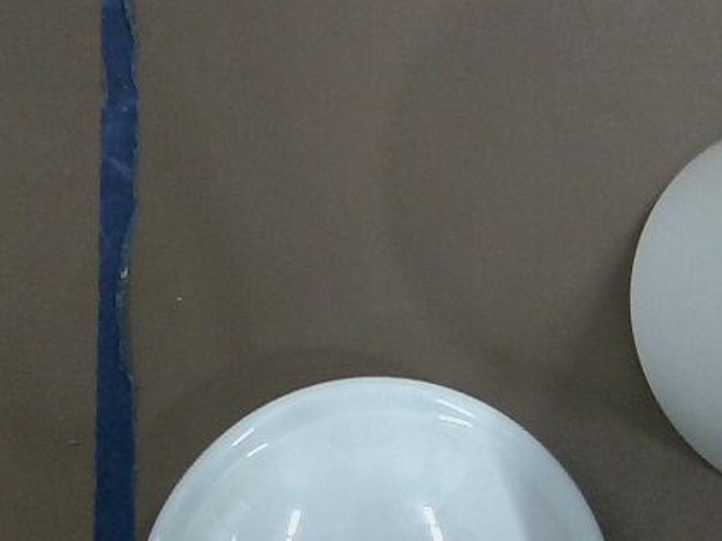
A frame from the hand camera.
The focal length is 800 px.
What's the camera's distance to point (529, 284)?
approximately 0.207 meters
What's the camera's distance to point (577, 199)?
approximately 0.211 meters
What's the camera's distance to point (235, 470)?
approximately 0.179 meters
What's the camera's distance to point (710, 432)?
approximately 0.183 meters
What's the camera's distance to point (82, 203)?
approximately 0.201 meters
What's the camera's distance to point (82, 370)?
approximately 0.197 meters
